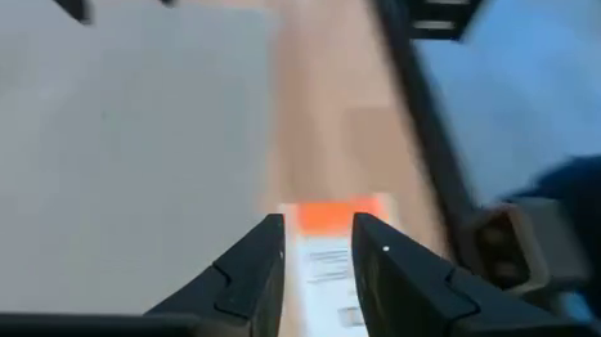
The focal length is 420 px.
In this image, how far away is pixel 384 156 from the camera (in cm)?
28.6

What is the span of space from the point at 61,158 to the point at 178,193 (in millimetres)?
75

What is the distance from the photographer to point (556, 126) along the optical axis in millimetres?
1422

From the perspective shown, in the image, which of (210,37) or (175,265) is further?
(210,37)

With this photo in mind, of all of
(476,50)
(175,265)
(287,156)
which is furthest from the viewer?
(476,50)

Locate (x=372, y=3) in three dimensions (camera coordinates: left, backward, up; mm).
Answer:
(-64, -375, 148)

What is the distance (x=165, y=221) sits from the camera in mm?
233

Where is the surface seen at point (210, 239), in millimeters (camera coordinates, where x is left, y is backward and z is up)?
(51, -233, -40)

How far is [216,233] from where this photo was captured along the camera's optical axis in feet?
0.77

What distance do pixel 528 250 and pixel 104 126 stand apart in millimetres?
250

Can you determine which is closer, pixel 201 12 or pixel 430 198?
pixel 430 198

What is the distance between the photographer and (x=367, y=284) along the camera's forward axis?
0.09 m

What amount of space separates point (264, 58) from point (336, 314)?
19.2 cm

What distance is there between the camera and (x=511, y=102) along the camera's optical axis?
4.761 feet

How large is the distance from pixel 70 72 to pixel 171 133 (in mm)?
89

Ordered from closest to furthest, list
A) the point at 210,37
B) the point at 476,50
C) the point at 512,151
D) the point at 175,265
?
the point at 175,265 → the point at 210,37 → the point at 512,151 → the point at 476,50

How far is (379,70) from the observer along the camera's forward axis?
13.01 inches

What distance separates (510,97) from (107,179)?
1.50 m

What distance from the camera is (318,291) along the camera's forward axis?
22.8 centimetres

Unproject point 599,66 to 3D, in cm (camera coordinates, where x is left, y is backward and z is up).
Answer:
(-111.4, -163.0, 38.5)

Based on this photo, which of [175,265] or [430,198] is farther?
[430,198]

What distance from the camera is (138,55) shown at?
29.6 cm

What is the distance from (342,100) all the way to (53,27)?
0.734ft
